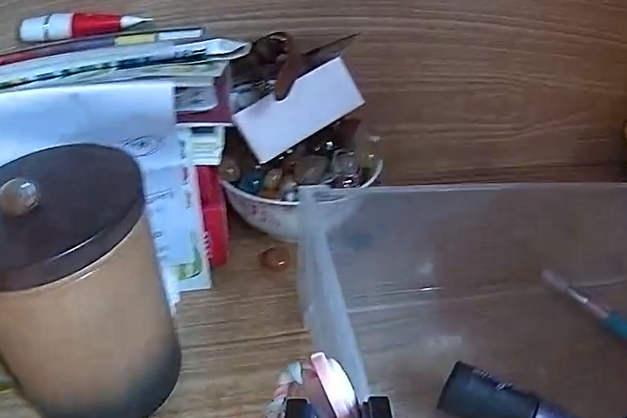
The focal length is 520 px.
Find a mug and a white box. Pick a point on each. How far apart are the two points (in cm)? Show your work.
Mug: at (73, 289), depth: about 16.5 cm
White box: at (300, 107), depth: about 28.2 cm
Offset across the image: about 12.6 cm
Depth offset = 28.2 - 16.5 = 11.7 cm
Total distance = sqrt(offset across the image^2 + depth offset^2) = sqrt(12.6^2 + 11.7^2) = 17.2 cm
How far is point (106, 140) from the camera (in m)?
0.207
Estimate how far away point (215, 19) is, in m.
0.298
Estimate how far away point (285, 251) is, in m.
0.324
